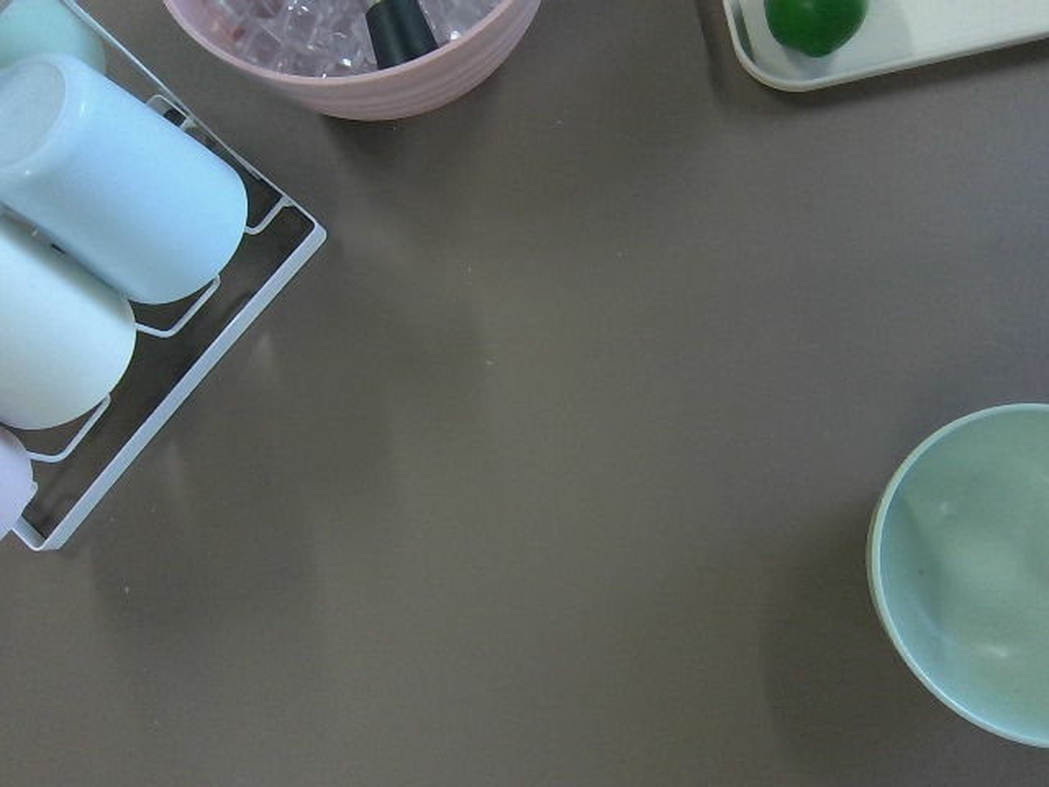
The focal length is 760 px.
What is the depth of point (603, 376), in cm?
38.7
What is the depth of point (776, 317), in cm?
38.3
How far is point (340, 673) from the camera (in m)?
0.38
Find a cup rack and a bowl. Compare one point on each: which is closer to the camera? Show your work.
Cup rack: at (82, 458), depth ≈ 40.9 cm
Bowl: at (959, 528), depth ≈ 35.5 cm
Depths: 35.5 < 40.9
Closer to the camera: bowl
